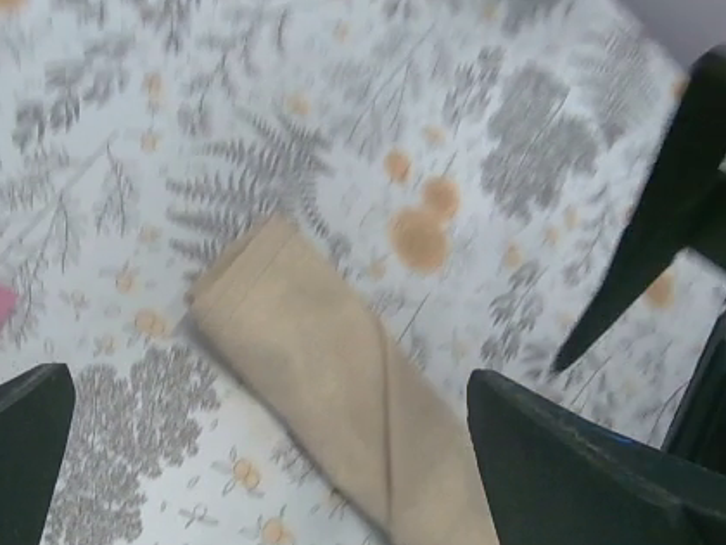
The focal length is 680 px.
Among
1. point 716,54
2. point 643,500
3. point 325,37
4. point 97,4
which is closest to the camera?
point 643,500

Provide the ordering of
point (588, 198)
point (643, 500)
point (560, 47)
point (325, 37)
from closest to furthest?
1. point (643, 500)
2. point (325, 37)
3. point (588, 198)
4. point (560, 47)

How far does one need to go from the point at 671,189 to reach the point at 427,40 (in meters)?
0.33

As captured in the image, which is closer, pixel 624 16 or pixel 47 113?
pixel 47 113

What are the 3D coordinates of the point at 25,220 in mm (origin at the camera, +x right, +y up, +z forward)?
(-179, 28, 341)

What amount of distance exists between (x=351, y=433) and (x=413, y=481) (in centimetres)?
4.5

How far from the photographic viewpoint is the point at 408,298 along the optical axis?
447 millimetres

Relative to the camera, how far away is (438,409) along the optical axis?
414 millimetres

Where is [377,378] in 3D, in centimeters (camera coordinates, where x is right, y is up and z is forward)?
(0.8, -6.2, 39.9)

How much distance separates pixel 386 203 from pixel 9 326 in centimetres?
25.1

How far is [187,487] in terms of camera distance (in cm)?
33.9

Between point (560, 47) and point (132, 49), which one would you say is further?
point (560, 47)

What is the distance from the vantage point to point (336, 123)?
18.33 inches

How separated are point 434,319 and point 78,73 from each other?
0.27 meters

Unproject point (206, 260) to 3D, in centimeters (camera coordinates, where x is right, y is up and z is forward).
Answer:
(-9.1, 0.7, 38.6)

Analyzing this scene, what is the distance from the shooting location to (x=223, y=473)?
1.149 feet

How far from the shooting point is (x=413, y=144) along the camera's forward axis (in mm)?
494

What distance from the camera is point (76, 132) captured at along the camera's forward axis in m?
0.37

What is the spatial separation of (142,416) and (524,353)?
0.871 ft

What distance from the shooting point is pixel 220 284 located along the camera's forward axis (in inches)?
14.07

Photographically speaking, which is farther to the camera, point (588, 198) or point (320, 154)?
point (588, 198)

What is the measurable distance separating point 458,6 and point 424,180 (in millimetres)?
174

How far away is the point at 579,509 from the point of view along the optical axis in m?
0.10
